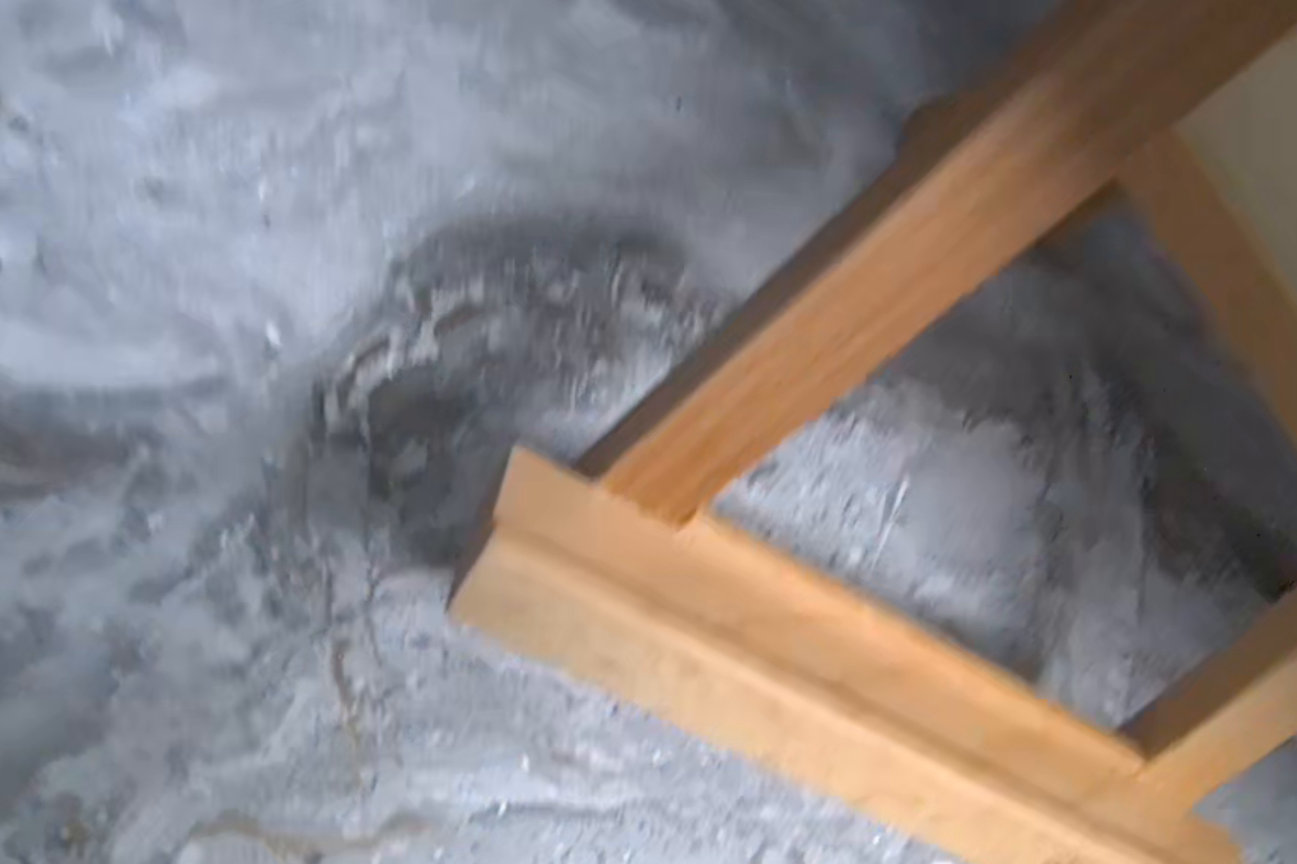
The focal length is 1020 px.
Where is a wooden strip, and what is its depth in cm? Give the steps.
Location: (902, 283)
Edge pixels: (907, 148), (1011, 260)
Apparent size = sqrt((1011 - 907)**2 + (260 - 148)**2) = 153 px
Physical size ~ 2.2 cm
Distance = focal length * physical size / apparent size = 1020 * 2.2 / 153 = 14.7 cm
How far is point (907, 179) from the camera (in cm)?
15.1
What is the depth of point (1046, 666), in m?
0.29
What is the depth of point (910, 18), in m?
0.34
